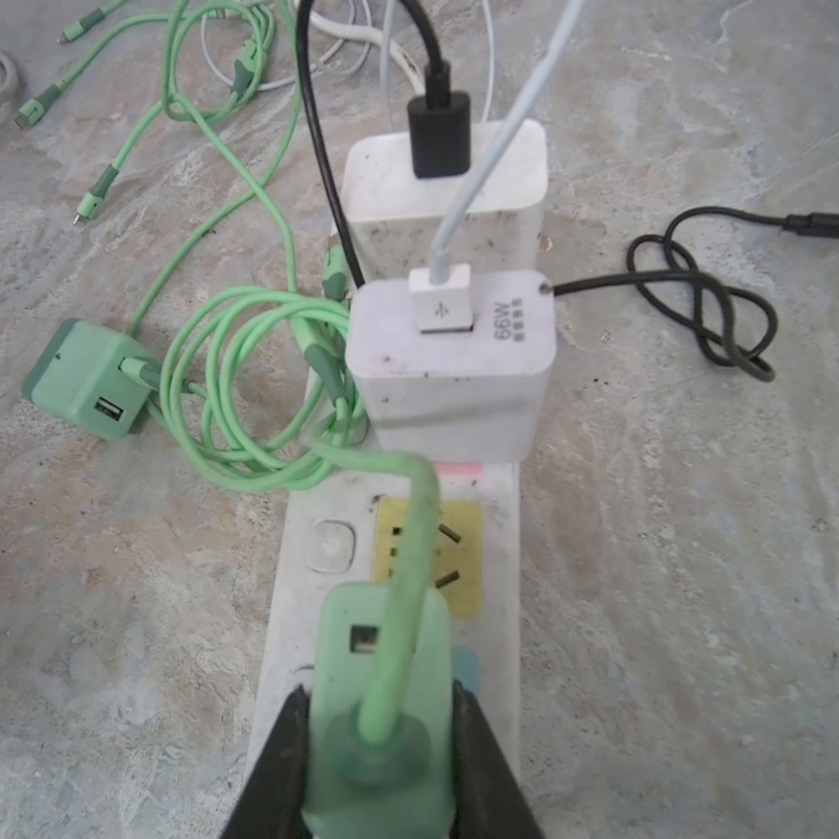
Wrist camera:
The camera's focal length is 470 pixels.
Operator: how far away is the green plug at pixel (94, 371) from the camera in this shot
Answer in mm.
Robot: 200 millimeters
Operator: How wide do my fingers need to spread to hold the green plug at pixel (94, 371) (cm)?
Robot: 5.1 centimeters
